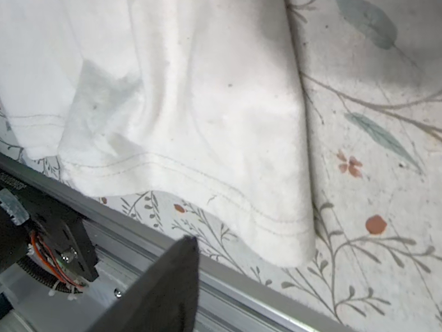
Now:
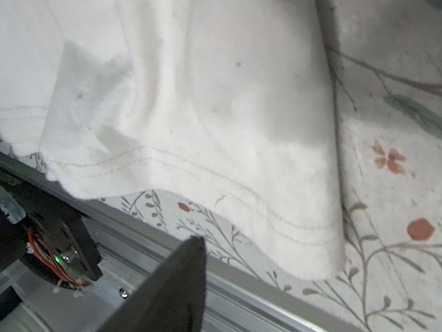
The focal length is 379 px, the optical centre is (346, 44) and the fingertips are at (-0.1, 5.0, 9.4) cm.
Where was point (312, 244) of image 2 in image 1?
[286, 236]
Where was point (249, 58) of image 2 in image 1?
[239, 80]
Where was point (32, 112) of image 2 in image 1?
[48, 120]
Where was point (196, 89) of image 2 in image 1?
[194, 104]
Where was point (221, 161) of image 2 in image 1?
[213, 165]
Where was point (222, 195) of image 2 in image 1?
[213, 195]
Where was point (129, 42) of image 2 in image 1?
[141, 64]
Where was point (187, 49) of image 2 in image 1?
[189, 71]
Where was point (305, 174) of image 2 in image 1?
[282, 176]
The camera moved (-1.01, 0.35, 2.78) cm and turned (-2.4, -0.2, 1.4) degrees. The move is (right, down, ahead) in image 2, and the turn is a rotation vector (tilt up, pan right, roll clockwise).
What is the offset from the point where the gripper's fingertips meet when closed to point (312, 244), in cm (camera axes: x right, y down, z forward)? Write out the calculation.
Same point in image 1: (286, 236)
Lens distortion: small, but non-square pixels can throw off triangulation
Estimated depth: about 12.4 cm
Right of the camera: about -1.1 cm
Down from the camera: about 6.1 cm
Offset = (right, down, depth) - fingertips = (-1.1, 6.1, 12.4) - (-0.1, 5.0, 9.4) = (-1.0, 1.1, 3.0) cm
Between the fingers? no
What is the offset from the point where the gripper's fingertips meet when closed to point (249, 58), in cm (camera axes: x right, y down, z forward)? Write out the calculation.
Same point in image 1: (239, 80)
Lens distortion: small
Corrected for the turn = (239, 80) rotated by (2.4, 0.2, -1.4) degrees = (241, 67)
Shift in y = 67 - 58 = 9 px, too small to triangulate
Estimated depth: about 10.4 cm
Right of the camera = (x - centre x) * depth / focal length = (249 - 346) * 10.4 / 379 = -2.7 cm
Down from the camera = (y - centre y) * depth / focal length = (58 - 44) * 10.4 / 379 = 0.4 cm
Offset = (right, down, depth) - fingertips = (-2.7, 0.4, 10.4) - (-0.1, 5.0, 9.4) = (-2.6, -4.6, 1.0) cm
Between the fingers? no
